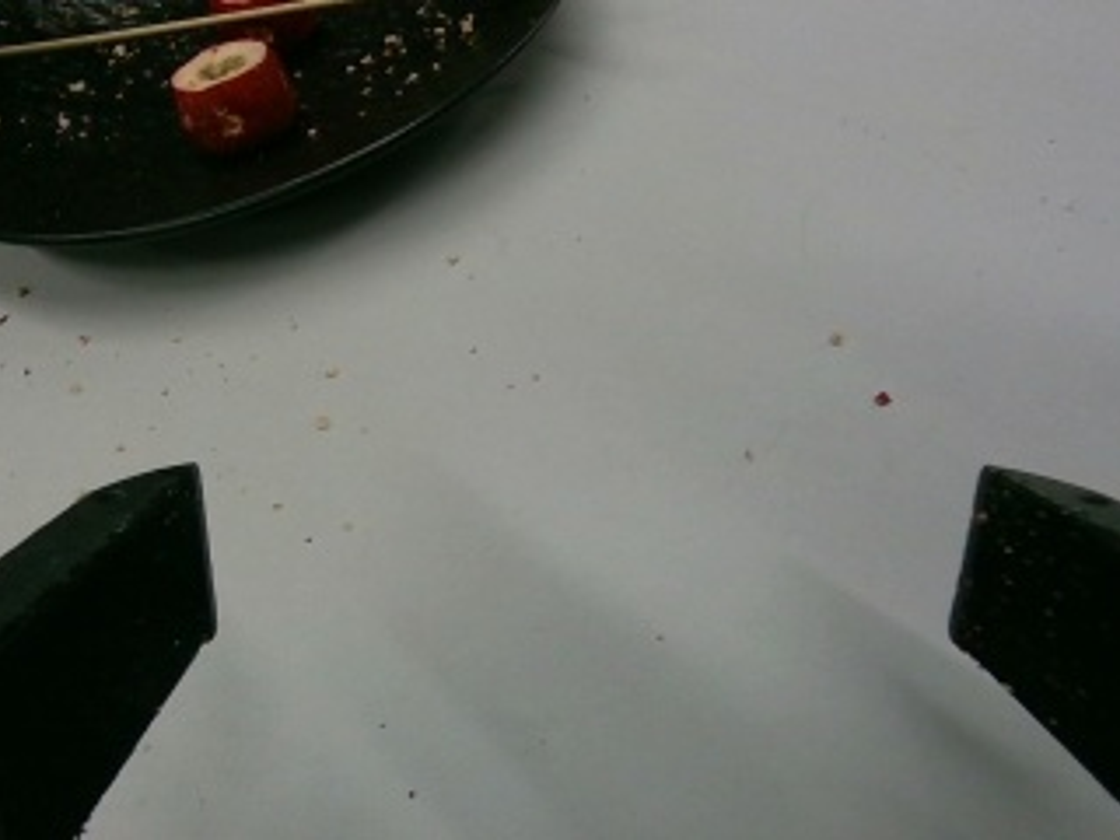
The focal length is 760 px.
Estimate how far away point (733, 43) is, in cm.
20.6
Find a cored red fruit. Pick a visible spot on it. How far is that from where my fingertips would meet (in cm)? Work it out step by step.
Where the fingertips would meet: pixel (569, 463), depth ≈ 11.2 cm
Cored red fruit: pixel (229, 85), depth ≈ 18.5 cm
Ahead = object depth - fingertip depth = 18.5 - 11.2 = 7.3 cm
Right of the fingertips ≈ -7.7 cm
Down from the fingertips ≈ -8.8 cm
Straight-line distance = √(ahead² + right² + down²) = √(7.3² + (-7.7)² + (-8.8)²) = 13.8 cm
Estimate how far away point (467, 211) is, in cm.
18.7
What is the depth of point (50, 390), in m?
0.18
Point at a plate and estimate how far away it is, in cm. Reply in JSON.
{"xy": [43, 155], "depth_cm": 21.3}
